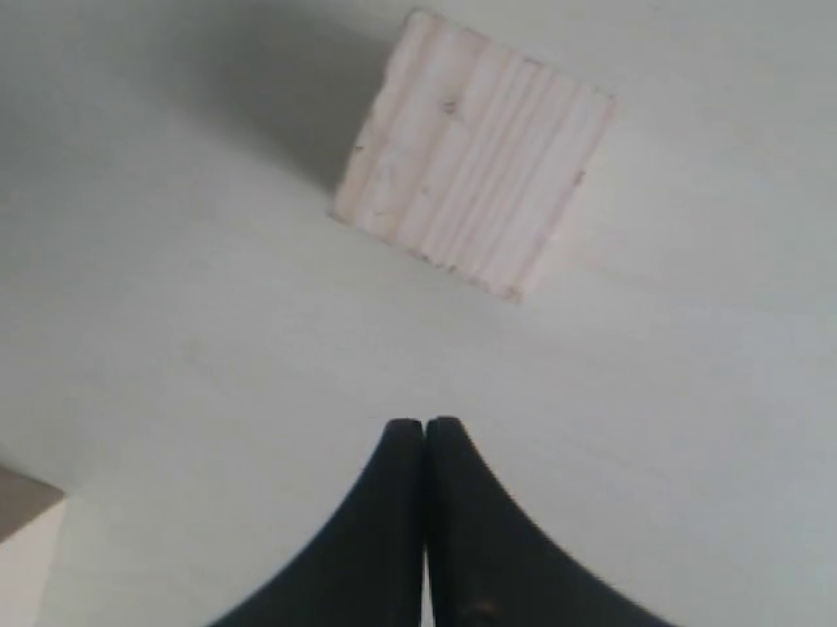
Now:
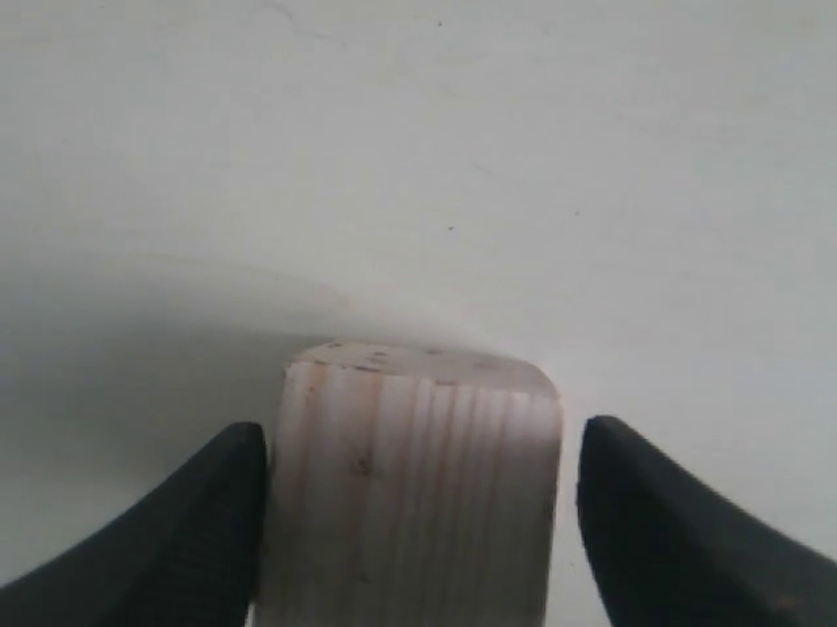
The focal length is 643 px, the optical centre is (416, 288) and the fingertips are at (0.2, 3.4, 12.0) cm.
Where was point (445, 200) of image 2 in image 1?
out of view
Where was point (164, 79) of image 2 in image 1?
out of view
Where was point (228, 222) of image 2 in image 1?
out of view
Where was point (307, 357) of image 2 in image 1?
[429, 10]
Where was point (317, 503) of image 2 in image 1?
[405, 125]
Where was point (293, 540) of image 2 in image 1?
[380, 147]
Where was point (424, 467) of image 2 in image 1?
[496, 121]
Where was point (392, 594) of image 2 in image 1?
[443, 208]
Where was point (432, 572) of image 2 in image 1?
[477, 200]
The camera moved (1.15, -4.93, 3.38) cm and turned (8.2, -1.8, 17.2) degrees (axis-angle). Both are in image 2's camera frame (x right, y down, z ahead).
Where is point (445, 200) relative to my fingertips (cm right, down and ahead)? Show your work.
Same point in image 1: out of view, so can't triangulate
Depth by eye ≈ 15.4 cm
Right of the camera = (x − centre x) × depth / focal length = (445 − 416) × 15.4 / 643 = 0.7 cm
Down from the camera = (y − centre y) × depth / focal length = (200 − 288) × 15.4 / 643 = -2.1 cm
From the fingertips = (right, down, depth) − fingertips = (0.7, -2.1, 15.4) − (0.2, 3.4, 12.0) = (0.5, -5.5, 3.4) cm
Between the fingers? no
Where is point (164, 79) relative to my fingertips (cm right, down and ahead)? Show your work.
Same point in image 1: out of view, so can't triangulate
Depth by eye ≈ 16.0 cm
Right of the camera = (x − centre x) × depth / focal length = (164 − 416) × 16.0 / 643 = -6.3 cm
Down from the camera = (y − centre y) × depth / focal length = (79 − 288) × 16.0 / 643 = -5.2 cm
From the fingertips = (right, down, depth) − fingertips = (-6.3, -5.2, 16.0) − (0.2, 3.4, 12.0) = (-6.5, -8.6, 4.0) cm
Between the fingers? no
